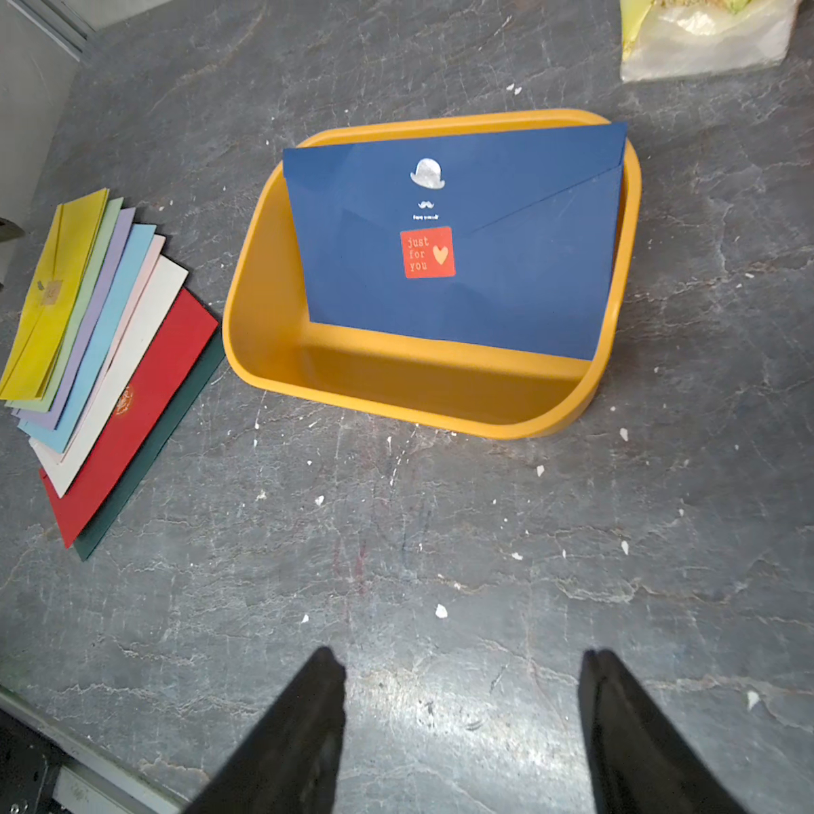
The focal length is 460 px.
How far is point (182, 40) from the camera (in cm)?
51.5
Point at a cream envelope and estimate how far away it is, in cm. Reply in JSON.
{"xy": [169, 275], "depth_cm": 42.8}
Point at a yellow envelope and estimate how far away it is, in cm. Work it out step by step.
Position in the image: (60, 269)
Endpoints: (18, 399), (84, 197)
Size in pixels = √((84 - 18)² + (399 - 197)²) = 213 px
True size ≈ 21.8 cm
Depth = focal length · true size / size in pixels = 460 · 21.8 / 213 = 47.1 cm
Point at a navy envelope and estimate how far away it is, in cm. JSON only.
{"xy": [521, 190], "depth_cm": 22.8}
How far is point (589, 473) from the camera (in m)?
0.26
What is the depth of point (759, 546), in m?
0.22
